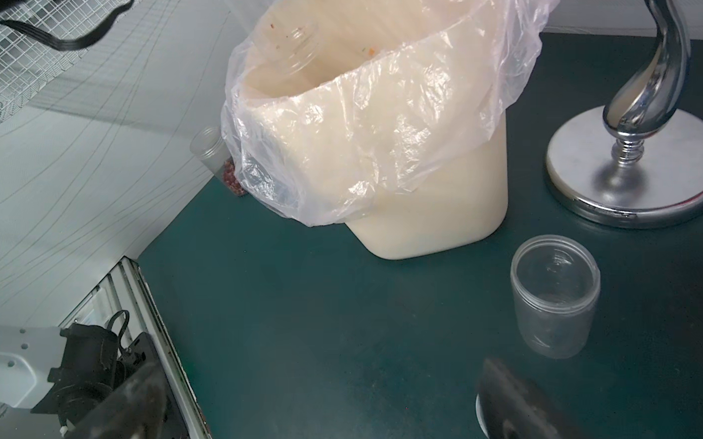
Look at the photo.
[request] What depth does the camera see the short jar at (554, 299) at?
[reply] 26.5 cm.
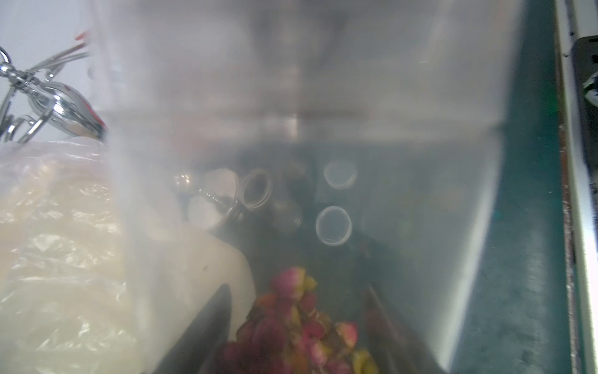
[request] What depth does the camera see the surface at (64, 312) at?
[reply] 8.9 cm.
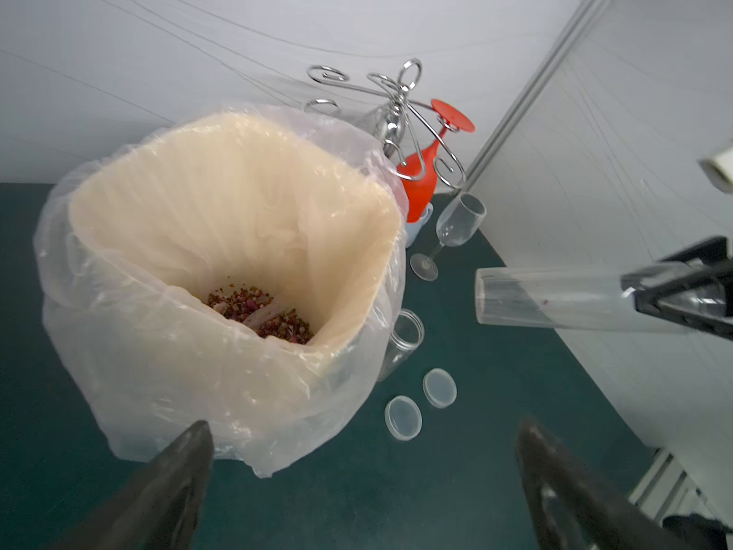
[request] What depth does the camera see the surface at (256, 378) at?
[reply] 17.3 cm.
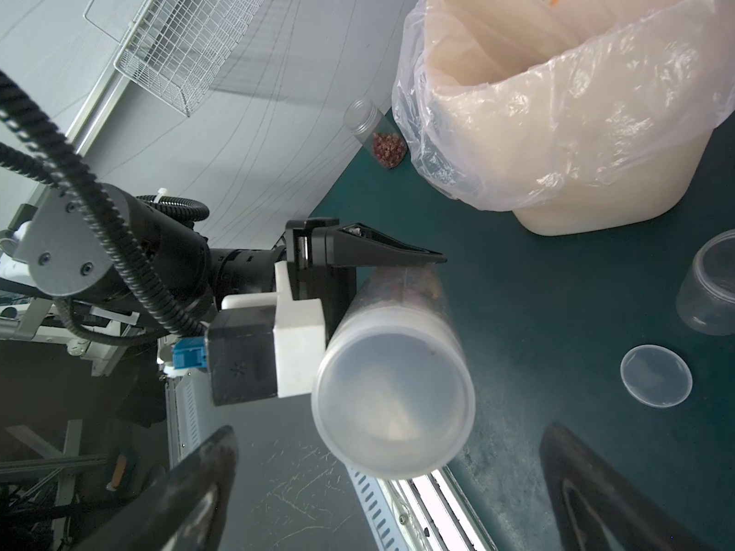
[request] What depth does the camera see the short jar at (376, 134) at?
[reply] 57.4 cm.
